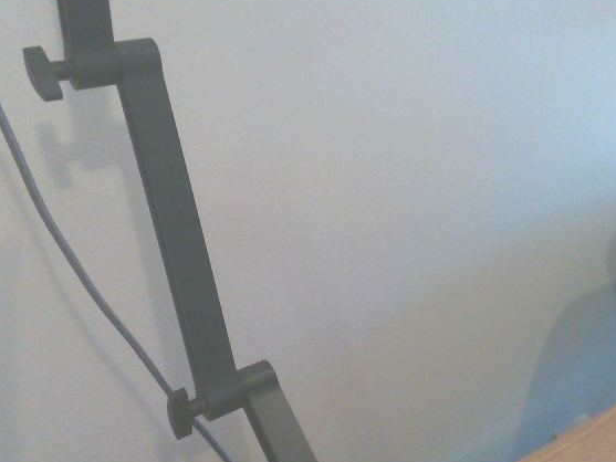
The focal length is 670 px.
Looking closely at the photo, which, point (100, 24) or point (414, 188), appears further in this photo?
point (414, 188)

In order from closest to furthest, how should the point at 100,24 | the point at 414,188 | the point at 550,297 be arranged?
1. the point at 100,24
2. the point at 414,188
3. the point at 550,297

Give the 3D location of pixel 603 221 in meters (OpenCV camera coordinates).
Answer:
(0.389, -0.012, 0.885)

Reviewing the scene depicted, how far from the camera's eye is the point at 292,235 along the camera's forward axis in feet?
2.02

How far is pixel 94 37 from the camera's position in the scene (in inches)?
15.44

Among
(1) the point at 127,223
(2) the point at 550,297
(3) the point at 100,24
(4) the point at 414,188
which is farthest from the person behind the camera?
(2) the point at 550,297

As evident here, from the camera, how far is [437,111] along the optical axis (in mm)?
667

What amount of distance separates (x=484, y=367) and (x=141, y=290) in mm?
475

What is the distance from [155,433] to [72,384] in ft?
0.32

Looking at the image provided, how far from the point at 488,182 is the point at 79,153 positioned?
17.33 inches

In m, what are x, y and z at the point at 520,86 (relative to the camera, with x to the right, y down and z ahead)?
(0.228, -0.155, 0.723)

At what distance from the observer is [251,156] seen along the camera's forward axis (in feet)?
1.86

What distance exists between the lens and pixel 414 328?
2.444 feet

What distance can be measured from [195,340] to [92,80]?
174mm

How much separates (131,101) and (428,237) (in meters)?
0.40

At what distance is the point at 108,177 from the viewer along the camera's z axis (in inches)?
20.16

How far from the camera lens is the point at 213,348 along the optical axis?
17.52 inches

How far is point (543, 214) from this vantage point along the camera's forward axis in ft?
2.66

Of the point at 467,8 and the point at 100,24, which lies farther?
the point at 467,8

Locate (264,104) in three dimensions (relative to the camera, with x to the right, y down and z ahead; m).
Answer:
(-0.036, -0.106, 0.559)

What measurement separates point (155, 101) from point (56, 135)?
0.11 m

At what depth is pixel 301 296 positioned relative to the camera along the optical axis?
642 millimetres

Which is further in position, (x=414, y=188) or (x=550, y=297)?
(x=550, y=297)
